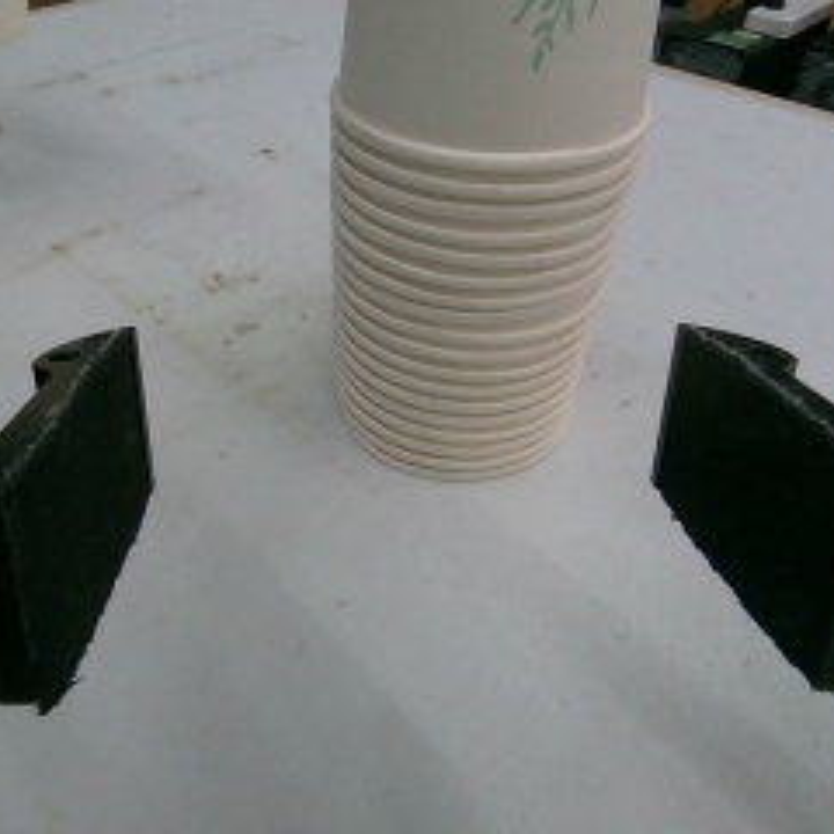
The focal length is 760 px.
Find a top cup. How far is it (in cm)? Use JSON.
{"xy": [495, 78], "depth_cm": 14.1}
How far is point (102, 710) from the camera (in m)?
0.16
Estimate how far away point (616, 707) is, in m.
0.16
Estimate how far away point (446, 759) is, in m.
0.15
